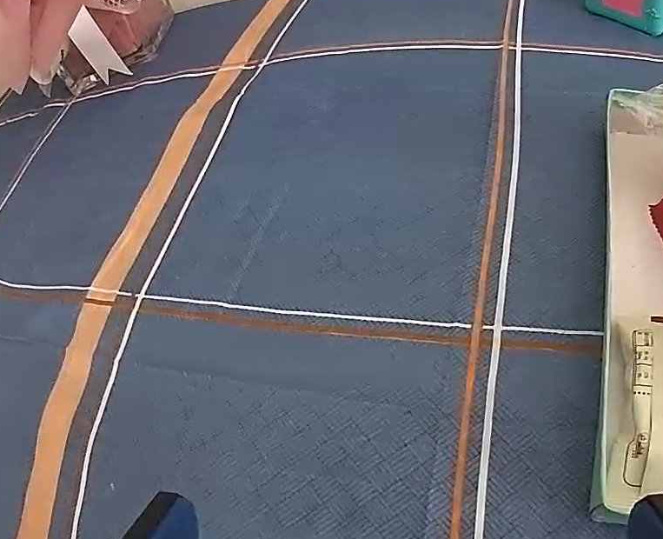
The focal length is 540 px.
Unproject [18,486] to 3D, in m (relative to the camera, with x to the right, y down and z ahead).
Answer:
(-0.187, 0.115, 0.253)

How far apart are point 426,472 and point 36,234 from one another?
13.52 inches

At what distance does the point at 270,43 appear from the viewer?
43.3 centimetres

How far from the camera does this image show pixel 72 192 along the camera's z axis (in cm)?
39.2

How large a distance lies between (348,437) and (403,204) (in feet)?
0.423

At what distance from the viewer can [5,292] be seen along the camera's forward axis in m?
0.351

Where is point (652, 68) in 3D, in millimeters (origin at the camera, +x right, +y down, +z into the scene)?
(212, -149, 303)

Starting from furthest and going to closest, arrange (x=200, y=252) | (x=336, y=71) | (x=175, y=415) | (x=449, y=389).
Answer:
(x=336, y=71) → (x=200, y=252) → (x=175, y=415) → (x=449, y=389)

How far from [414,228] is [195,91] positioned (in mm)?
249

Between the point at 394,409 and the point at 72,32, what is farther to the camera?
the point at 72,32

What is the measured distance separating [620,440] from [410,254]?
0.444 ft

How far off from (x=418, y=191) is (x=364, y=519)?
0.172 m

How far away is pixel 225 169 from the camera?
0.343m

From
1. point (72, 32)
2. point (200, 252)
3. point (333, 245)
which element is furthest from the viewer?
point (72, 32)

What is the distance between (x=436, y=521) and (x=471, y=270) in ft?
0.389

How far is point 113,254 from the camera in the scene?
13.03 inches

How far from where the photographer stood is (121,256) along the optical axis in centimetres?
32.7

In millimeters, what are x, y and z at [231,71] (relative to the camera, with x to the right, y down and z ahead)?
(-86, -166, 422)

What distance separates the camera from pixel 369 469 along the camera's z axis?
0.686ft

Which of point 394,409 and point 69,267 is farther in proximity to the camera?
point 69,267

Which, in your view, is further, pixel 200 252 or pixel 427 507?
pixel 200 252

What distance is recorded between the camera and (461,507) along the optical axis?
18.9cm

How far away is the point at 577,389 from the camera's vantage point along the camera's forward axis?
0.665 ft
